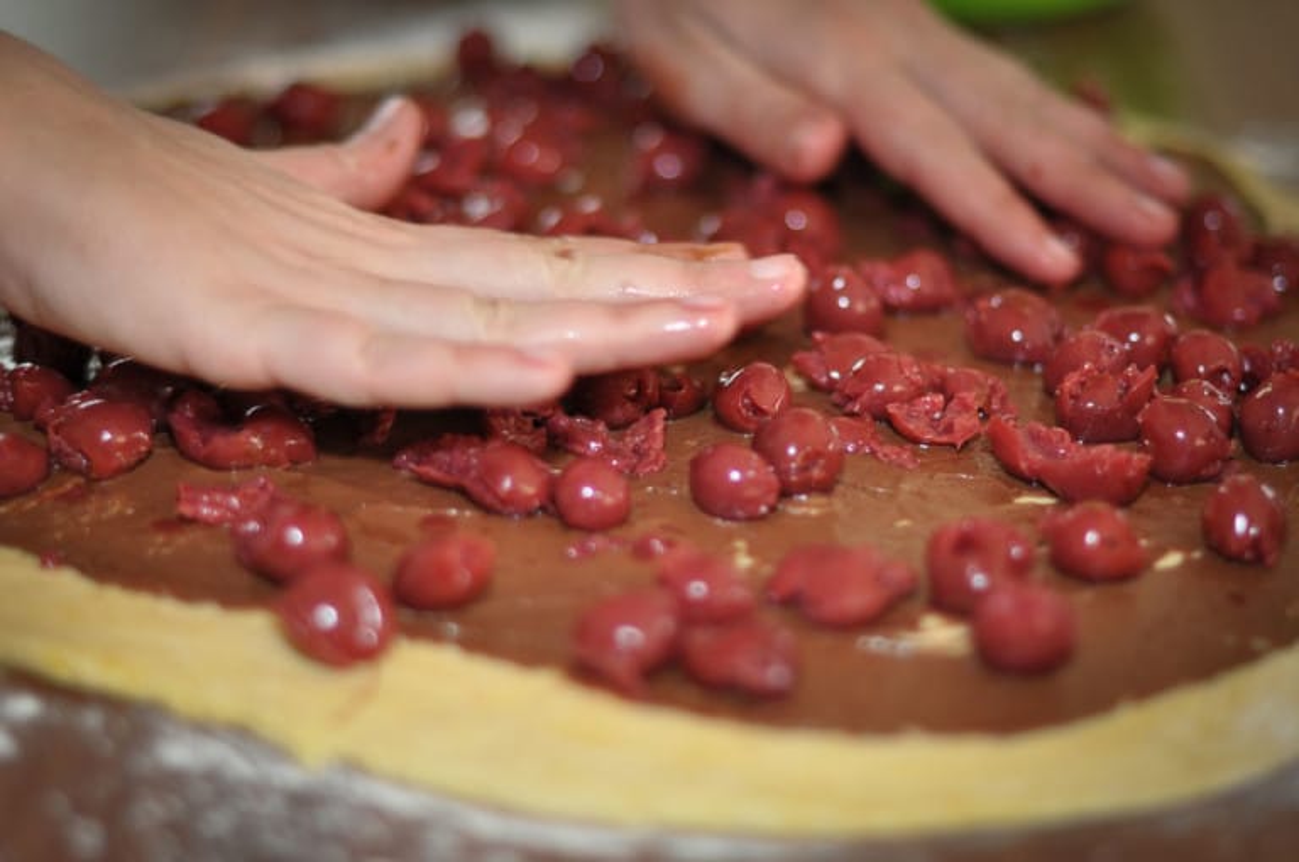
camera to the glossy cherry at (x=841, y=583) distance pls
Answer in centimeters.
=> 31.3 cm
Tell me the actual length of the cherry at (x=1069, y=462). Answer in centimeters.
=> 2.6 cm
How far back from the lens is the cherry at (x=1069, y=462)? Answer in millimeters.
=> 339 mm
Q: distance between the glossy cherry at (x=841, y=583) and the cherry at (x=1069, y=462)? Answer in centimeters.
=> 5.0 cm
